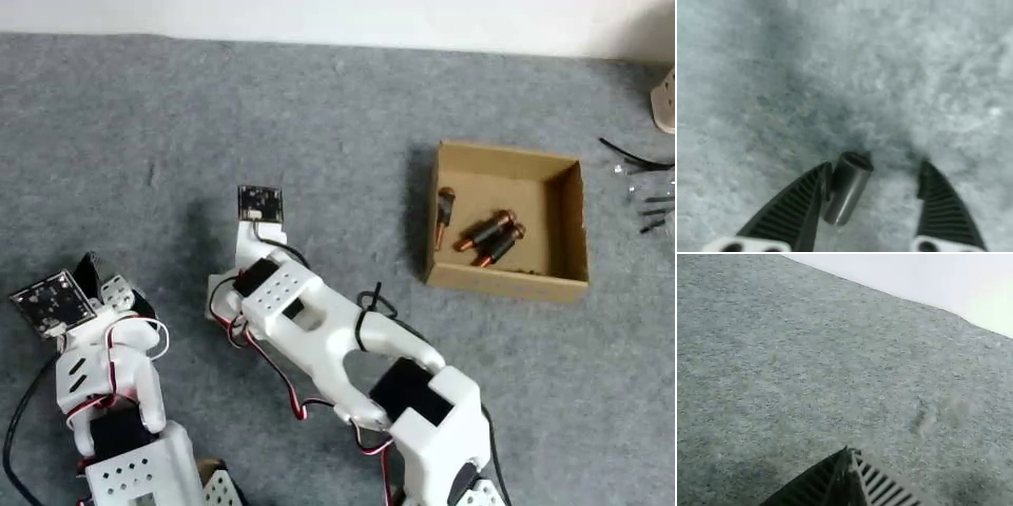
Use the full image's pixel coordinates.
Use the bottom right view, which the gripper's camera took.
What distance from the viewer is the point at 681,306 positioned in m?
0.375

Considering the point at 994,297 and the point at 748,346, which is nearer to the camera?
the point at 748,346

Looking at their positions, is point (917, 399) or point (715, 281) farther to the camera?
point (715, 281)

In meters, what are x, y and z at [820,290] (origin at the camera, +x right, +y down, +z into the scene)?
(-0.030, -0.109, 0.448)

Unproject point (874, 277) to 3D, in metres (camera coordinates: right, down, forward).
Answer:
(0.038, -0.132, 0.468)

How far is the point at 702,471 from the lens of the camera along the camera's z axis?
0.226 m

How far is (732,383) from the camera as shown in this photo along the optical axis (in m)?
0.293

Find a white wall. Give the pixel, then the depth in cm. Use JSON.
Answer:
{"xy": [971, 260], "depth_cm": 39.9}

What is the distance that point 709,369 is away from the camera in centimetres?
30.3

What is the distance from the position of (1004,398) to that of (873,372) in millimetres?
124

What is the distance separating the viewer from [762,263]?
48.5 centimetres

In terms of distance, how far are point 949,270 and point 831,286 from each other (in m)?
0.145

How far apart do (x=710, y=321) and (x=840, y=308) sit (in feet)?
0.460

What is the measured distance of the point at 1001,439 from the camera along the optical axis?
0.277 metres

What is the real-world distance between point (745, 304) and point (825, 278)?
125 mm

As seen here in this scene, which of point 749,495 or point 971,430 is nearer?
point 749,495

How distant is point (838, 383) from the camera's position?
1.016 ft

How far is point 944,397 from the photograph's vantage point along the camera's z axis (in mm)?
311
